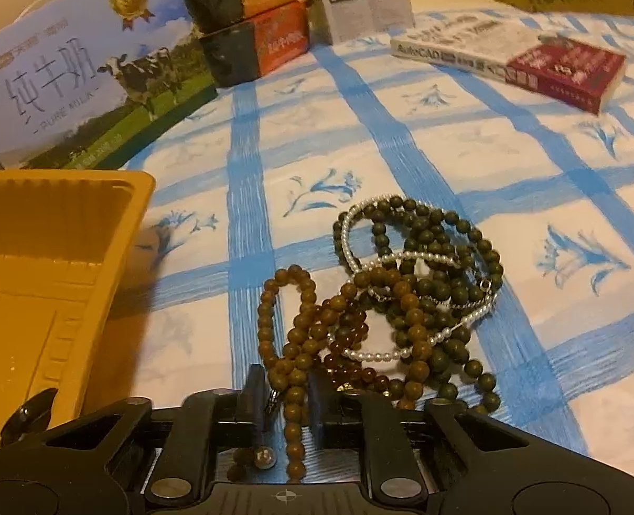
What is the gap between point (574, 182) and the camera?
0.218 metres

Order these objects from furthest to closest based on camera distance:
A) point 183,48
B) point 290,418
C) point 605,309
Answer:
point 183,48, point 605,309, point 290,418

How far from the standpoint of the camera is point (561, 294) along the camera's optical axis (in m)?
0.166

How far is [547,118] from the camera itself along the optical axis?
0.278 meters

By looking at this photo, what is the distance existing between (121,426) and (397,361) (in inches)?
4.78

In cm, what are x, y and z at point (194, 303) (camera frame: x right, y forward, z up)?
(-6.9, 21.3, -2.6)

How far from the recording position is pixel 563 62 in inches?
12.55

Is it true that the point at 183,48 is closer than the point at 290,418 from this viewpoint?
No

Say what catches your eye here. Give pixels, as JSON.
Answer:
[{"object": "brown bead strand", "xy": [293, 422]}]

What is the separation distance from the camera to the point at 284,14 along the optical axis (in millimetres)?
458

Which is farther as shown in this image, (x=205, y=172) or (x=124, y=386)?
(x=205, y=172)

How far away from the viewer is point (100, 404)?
0.174 meters

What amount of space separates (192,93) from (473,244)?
14.84 inches

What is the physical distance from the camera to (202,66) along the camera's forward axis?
0.425m

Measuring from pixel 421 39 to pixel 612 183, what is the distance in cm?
29.6

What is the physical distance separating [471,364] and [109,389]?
0.592 feet

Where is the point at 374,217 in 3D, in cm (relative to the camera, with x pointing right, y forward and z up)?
(3.3, 22.1, 2.3)

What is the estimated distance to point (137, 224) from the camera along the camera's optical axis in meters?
0.204
